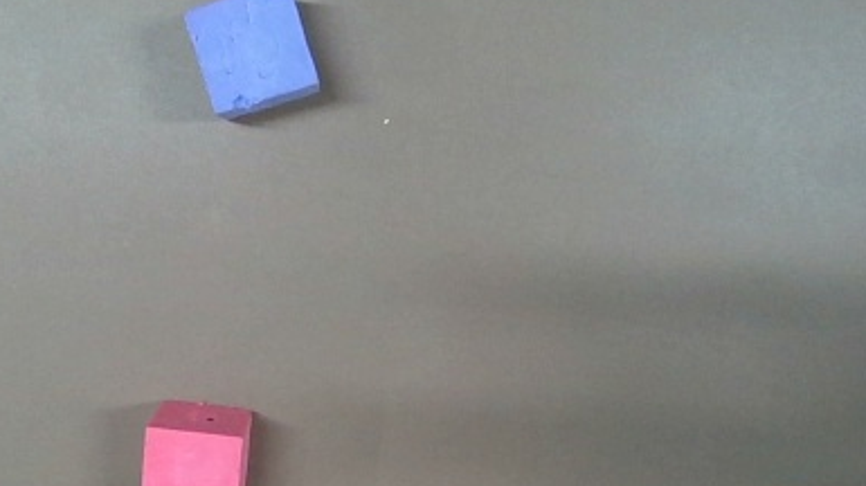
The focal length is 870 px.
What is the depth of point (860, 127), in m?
0.538
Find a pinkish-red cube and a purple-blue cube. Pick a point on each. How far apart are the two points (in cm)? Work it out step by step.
Pinkish-red cube: at (196, 464), depth ≈ 53.1 cm
Purple-blue cube: at (253, 48), depth ≈ 48.3 cm
Offset in the image plane ≈ 24.0 cm
Depth offset = 53.1 - 48.3 = 4.8 cm
Total distance = √(offset in the image plane² + depth offset²) = √(24.0² + 4.8²) = 24.5 cm
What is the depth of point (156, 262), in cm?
56.5
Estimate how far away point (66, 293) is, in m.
0.570
